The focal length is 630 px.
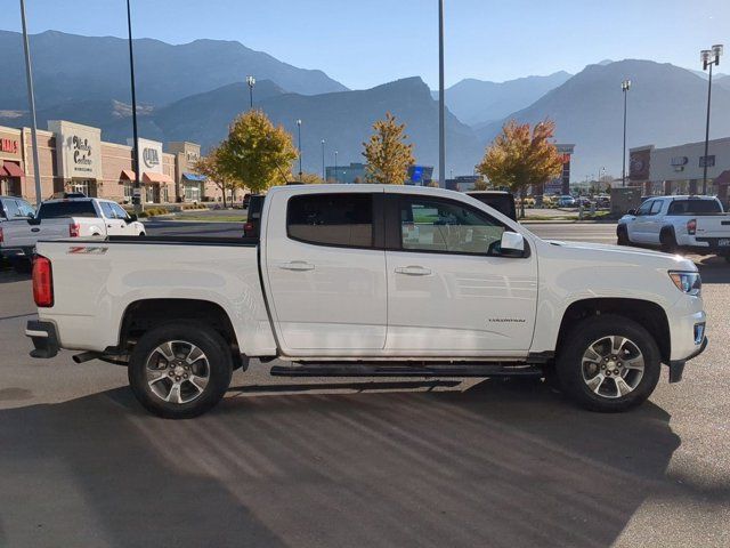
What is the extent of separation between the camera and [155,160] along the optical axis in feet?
257

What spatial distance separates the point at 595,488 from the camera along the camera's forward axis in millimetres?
4012

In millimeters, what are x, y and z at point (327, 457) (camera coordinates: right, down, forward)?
(-266, 1316, 4523)

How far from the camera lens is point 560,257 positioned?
523cm

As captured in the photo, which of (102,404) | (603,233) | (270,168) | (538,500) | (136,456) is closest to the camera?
(538,500)

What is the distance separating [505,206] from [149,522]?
8.85m

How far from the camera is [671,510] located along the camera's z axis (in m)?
3.70

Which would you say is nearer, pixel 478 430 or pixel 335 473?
pixel 335 473

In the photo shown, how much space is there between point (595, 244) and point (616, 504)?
2.68 m

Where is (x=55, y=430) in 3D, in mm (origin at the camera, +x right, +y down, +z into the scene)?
(-2475, 1254, 5031)

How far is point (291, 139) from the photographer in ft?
160

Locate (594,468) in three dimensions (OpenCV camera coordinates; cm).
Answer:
(157, 133, 430)

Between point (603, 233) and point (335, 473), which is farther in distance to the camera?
point (603, 233)

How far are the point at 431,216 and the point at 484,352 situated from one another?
123cm

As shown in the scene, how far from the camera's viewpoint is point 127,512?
3.71m

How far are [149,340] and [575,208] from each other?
69430 mm

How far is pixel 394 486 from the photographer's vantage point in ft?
13.3

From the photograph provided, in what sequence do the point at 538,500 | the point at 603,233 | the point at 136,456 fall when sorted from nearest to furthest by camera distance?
the point at 538,500
the point at 136,456
the point at 603,233

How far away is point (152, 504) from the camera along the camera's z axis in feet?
12.5

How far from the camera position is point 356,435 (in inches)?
194

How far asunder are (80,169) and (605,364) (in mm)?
62637

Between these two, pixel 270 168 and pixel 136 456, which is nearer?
pixel 136 456

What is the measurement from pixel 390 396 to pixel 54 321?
3.00m
